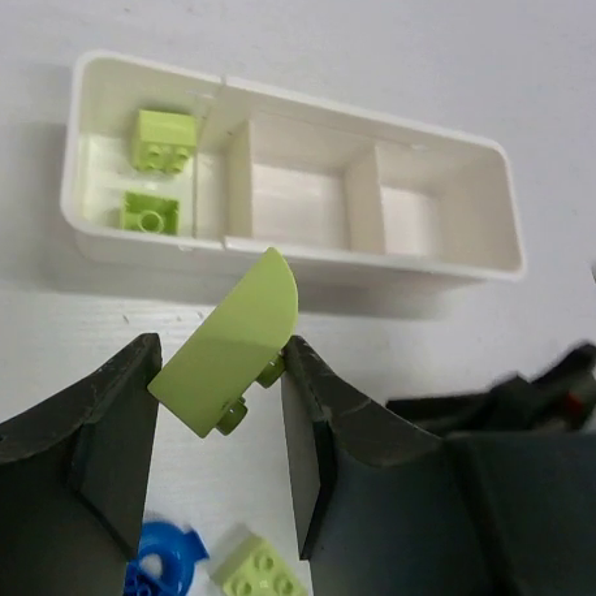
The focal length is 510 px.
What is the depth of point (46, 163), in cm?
28.7
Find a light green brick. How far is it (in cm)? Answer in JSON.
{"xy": [163, 146], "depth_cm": 28.3}
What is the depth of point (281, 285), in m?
0.128
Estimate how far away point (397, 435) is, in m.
0.076
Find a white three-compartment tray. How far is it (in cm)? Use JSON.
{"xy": [368, 198], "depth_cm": 32.5}
